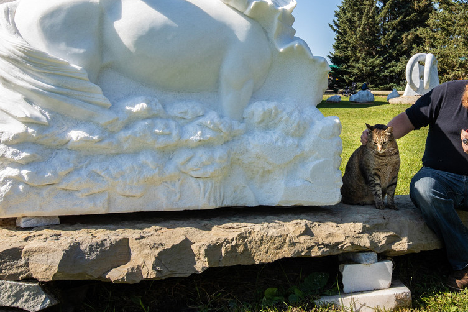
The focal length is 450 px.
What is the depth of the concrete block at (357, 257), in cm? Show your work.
Edge pixels: (338, 257), (377, 257)
Real span ≈ 22.9 cm
Apparent span = 377 - 338 = 39 px
Depth = focal length · real span / apparent span = 450 · 22.9 / 39 = 264.2 cm
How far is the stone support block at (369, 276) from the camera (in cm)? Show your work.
Edge pixels: (339, 271), (392, 267)
Real span ≈ 30.8 cm
Apparent span = √((392 - 339)² + (271 - 267)²) = 53 px
Depth = focal length · real span / apparent span = 450 · 30.8 / 53 = 261.5 cm
